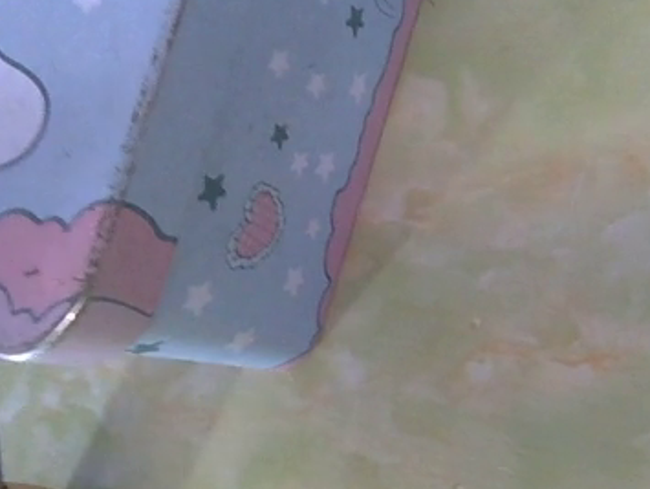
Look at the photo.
Question: At what distance from the camera does point (438, 180) appear? Answer in a sentence.
Answer: The distance between the camera and point (438, 180) comes out to 16.8 centimeters.

Question: What's the camera's distance to point (0, 116)? Answer in a sentence.
Answer: The distance from the camera to point (0, 116) is 12.8 centimeters.

Question: Does the gap between the lens and point (277, 174) exceed 20 centimeters? (yes/no)
Answer: no

Question: Let me know the depth of point (66, 433). Answer in a sentence.
Answer: The photo places point (66, 433) at a depth of 20.6 centimeters.

Question: Range to point (55, 284)? Answer in a sentence.
Answer: The camera is separated from point (55, 284) by 11.3 centimeters.

Question: Where along the depth axis is point (125, 471), counting from the camera? Answer in a sentence.
Answer: The depth of point (125, 471) is 19.4 centimeters.

Question: Determine whether point (517, 226) is positioned at a distance of less than 40 centimeters from the camera. (yes/no)
Answer: yes

